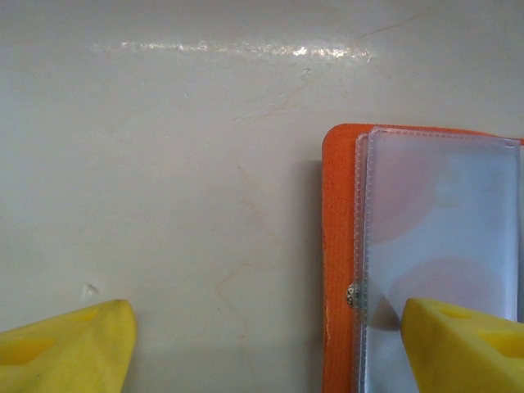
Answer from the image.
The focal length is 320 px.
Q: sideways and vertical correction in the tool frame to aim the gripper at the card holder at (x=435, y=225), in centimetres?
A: Right by 5.2 centimetres, up by 2.1 centimetres
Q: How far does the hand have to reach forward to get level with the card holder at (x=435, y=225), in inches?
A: 0.6 inches
